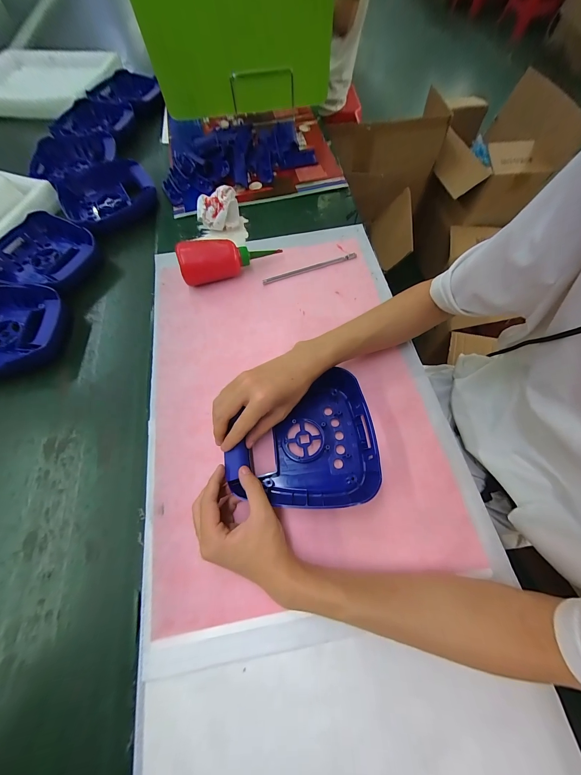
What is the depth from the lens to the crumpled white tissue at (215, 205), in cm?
50.4
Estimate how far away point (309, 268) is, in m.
0.475
